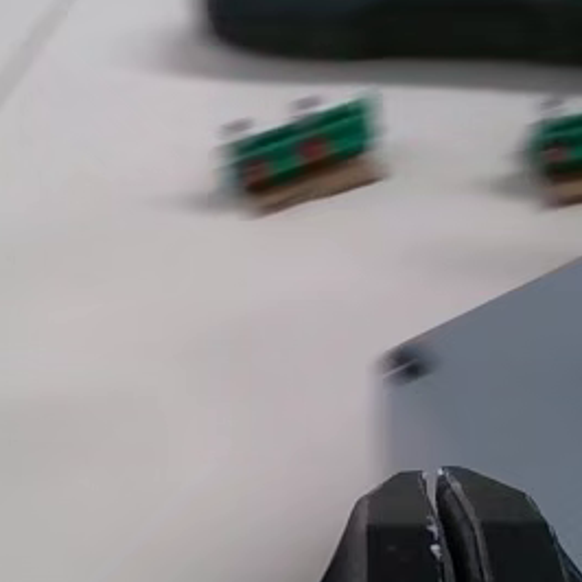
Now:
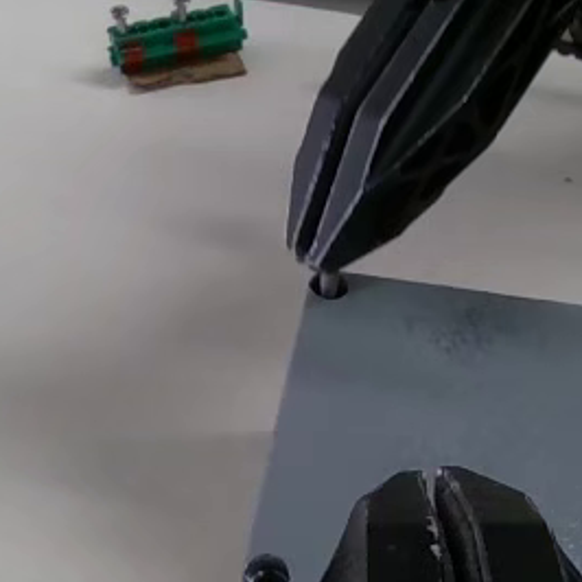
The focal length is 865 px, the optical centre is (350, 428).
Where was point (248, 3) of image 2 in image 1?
[381, 96]
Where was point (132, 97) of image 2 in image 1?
[256, 219]
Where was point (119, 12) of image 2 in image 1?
[239, 126]
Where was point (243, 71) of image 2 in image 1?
[380, 176]
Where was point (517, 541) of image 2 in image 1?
on the gripper
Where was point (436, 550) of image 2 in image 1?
on the gripper
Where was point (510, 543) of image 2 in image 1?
on the gripper
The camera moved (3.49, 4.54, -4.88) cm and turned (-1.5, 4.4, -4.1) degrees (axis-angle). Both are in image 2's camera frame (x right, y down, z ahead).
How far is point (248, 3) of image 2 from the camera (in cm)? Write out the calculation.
In image 1: (381, 96)
Lens distortion: small
Without the rotation = (381, 96) rotated by (1.5, -4.4, 4.1) degrees = (339, 71)
Shift in x = 339 - 248 = 91 px
Pixels from centre = 339 - 350 = -11 px
Depth = (focal length · move right - pixels from centre · move ahead) / shift = (865 · 3.49 - (-11) · (-4.88)) / 91 = (3018.85 - 53.68) / 91 = 2965.17 / 91 = 32.6 cm
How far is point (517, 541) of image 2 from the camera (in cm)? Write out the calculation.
In image 1: it moves with the camera, so can't triangulate
Depth by eye ≈ 7.5 cm
